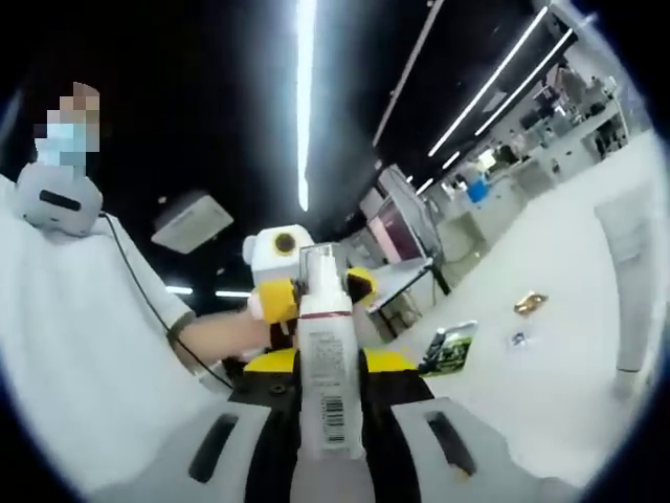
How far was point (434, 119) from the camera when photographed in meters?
3.52

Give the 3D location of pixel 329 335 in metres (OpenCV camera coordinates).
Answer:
(-0.001, 0.040, 0.102)

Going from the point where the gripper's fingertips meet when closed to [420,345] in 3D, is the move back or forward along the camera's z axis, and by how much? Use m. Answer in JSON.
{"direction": "forward", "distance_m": 0.347}

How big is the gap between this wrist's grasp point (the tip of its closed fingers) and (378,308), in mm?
513

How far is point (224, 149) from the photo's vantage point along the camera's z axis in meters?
1.98

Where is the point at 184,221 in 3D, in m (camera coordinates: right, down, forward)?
(-1.841, -0.390, 2.333)

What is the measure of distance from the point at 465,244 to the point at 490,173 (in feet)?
6.14

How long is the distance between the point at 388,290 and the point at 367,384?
2.141 feet

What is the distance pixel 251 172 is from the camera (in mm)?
2451

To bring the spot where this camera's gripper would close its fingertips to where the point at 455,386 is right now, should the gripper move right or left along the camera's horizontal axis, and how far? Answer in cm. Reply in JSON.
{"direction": "right", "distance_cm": 18.4}

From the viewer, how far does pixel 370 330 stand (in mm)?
1923

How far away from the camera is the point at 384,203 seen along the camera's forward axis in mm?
740

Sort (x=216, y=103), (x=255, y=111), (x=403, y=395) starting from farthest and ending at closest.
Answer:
(x=255, y=111) → (x=216, y=103) → (x=403, y=395)

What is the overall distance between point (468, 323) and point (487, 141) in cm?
484.7

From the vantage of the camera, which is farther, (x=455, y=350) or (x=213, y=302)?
(x=213, y=302)

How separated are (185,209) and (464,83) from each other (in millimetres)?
4944

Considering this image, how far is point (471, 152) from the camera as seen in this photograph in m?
3.72

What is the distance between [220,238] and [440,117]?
464.6 cm

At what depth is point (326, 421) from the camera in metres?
0.08

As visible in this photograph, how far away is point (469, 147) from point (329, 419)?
5.26 metres

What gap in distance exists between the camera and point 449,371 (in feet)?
1.00

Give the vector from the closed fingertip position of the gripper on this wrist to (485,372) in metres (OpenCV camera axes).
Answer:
(0.222, 0.126, 0.111)

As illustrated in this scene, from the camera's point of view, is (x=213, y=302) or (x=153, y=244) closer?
(x=153, y=244)

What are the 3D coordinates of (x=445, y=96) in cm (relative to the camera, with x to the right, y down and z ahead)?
(211.0, -288.0, 294.6)

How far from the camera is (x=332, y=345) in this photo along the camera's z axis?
0.10m

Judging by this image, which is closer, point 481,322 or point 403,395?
point 403,395

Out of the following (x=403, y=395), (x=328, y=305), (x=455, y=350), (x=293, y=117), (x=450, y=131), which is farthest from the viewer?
(x=450, y=131)
